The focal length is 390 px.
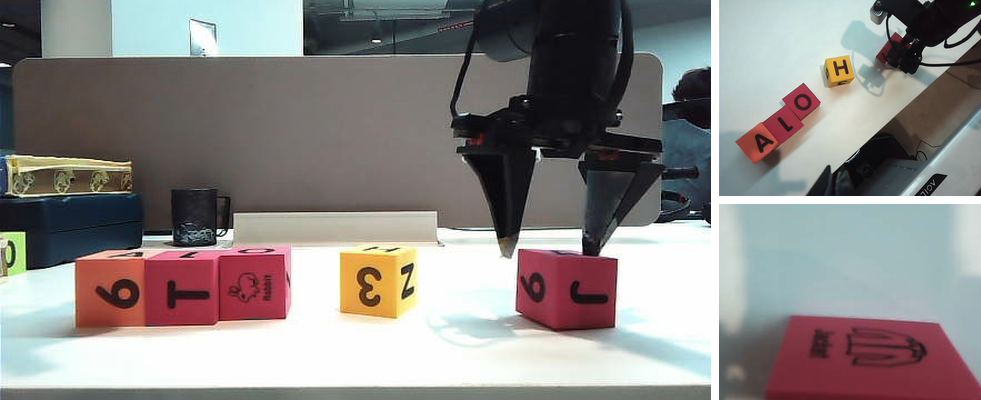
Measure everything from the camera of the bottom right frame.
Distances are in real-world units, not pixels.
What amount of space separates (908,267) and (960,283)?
0.018 metres

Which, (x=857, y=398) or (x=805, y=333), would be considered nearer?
(x=857, y=398)

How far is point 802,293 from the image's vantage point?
135 mm

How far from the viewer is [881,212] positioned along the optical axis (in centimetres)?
12.6

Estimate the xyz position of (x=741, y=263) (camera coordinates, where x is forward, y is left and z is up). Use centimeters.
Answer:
(13.2, 3.7, 1.3)

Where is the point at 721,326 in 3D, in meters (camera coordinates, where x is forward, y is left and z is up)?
(0.139, 0.047, -0.009)

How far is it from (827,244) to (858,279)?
0.62 inches

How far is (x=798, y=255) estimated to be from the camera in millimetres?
131

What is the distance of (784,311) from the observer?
0.448ft

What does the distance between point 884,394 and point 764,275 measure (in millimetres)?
65

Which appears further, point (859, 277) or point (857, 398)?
point (859, 277)

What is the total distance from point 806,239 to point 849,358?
4.5cm

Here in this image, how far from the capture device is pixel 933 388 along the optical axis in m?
0.093

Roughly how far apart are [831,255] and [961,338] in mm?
53

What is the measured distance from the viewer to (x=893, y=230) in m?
0.127

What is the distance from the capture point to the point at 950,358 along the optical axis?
0.362 ft

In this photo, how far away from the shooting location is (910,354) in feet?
0.364

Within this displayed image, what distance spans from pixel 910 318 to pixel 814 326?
3.3 cm

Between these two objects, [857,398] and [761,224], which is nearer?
[857,398]

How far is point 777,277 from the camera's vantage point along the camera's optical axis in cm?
13.3

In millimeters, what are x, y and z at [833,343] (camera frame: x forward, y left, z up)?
(115, 5, -12)
